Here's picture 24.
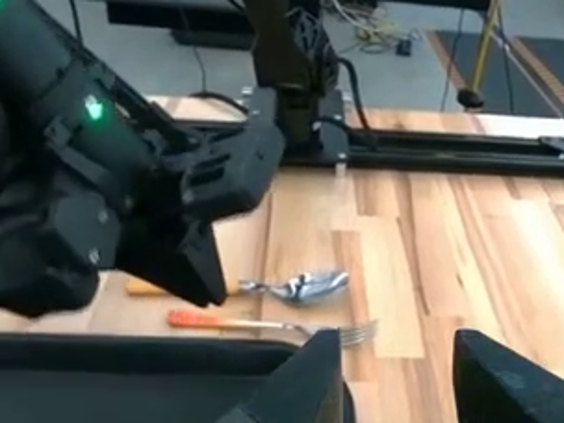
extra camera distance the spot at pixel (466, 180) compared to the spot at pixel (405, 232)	9.4 centimeters
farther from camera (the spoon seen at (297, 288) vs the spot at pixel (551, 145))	the spot at pixel (551, 145)
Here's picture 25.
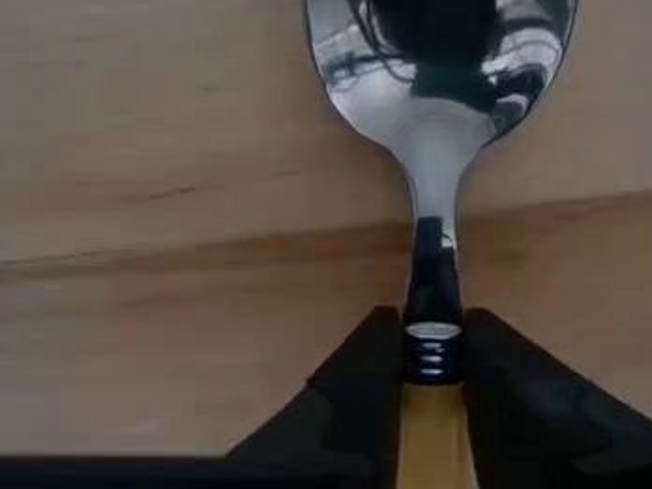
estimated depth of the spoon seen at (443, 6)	8.6 centimeters
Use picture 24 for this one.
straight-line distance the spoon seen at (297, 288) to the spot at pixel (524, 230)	27.2 centimeters
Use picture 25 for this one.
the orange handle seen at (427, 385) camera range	9.9 centimeters
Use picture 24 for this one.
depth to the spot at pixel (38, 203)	26.4 centimeters
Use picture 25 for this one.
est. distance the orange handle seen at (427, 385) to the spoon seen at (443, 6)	5.9 centimeters
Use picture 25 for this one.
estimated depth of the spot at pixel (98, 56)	10.8 centimeters
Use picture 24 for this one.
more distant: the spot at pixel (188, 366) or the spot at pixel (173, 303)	the spot at pixel (173, 303)
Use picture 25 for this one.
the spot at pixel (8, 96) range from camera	11.0 centimeters
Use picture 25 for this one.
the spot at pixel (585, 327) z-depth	11.3 centimeters
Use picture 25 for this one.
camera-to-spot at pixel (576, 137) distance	10.6 centimeters
